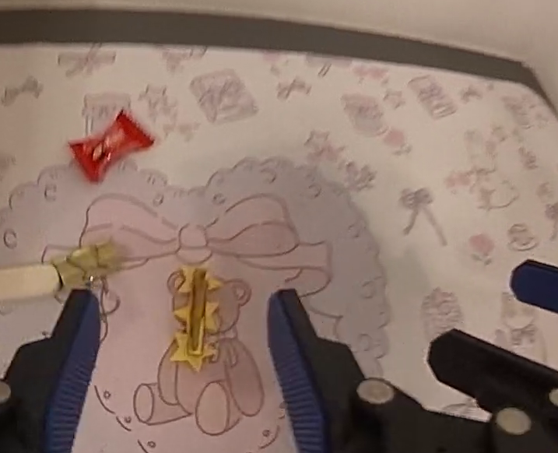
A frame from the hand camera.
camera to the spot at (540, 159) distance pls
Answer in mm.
405 mm
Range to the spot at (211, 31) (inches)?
13.7 in
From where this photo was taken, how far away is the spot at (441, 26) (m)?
0.422 m
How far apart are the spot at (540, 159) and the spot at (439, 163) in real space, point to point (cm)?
13.6 cm
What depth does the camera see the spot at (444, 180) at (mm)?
349 mm
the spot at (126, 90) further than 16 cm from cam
Yes
